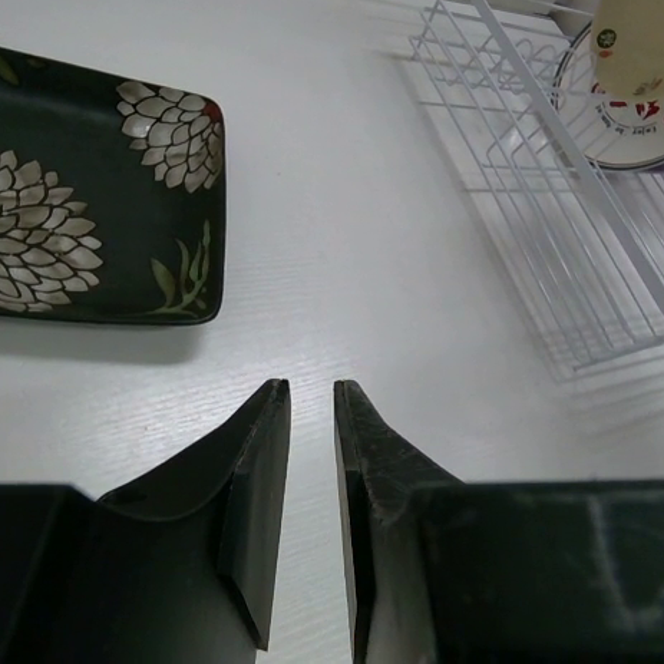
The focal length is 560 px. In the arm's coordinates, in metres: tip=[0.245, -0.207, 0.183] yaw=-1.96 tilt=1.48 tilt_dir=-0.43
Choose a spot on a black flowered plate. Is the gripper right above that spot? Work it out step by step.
Black flowered plate: at (27, 191)
Where the gripper would land: (193, 534)
Gap right in the picture ≈ -0.124 m
Gap up in the picture ≈ 0.181 m
Picture right, in the arm's axes = (cos(yaw), sin(yaw)) = (cos(-1.96), sin(-1.96)) = (-0.379, -0.925)
Picture up, in the arm's axes = (-sin(yaw), cos(yaw)) = (0.925, -0.379)
Move = gap right × picture right + gap up × picture up = -0.124 × (-0.379, -0.925) + 0.181 × (0.925, -0.379) = (0.214, 0.046) m
New position = tip + move = (0.245, -0.207) + (0.214, 0.046) = (0.459, -0.161) m
Distance to move = √(0.214² + 0.046²) = 0.219 m
Lined up (within 0.02 m)? 0.219 ≥ 0.02, so no
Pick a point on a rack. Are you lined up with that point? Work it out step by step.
Rack: at (557, 263)
Where the gripper would land: (193, 534)
Gap right in the picture ≈ 0.297 m
Gap up in the picture ≈ 0.260 m
Picture right, in the arm's axes = (cos(yaw), sin(yaw)) = (cos(-1.96), sin(-1.96)) = (-0.379, -0.925)
Picture up, in the arm's axes = (-sin(yaw), cos(yaw)) = (0.925, -0.379)
Move = gap right × picture right + gap up × picture up = 0.297 × (-0.379, -0.925) + 0.260 × (0.925, -0.379) = (0.128, -0.373) m
New position = tip + move = (0.245, -0.207) + (0.128, -0.373) = (0.373, -0.580) m
Distance to move = √(0.128² + (-0.373)²) = 0.394 m
Lined up (within 0.02 m)? 0.394 ≥ 0.02, so no
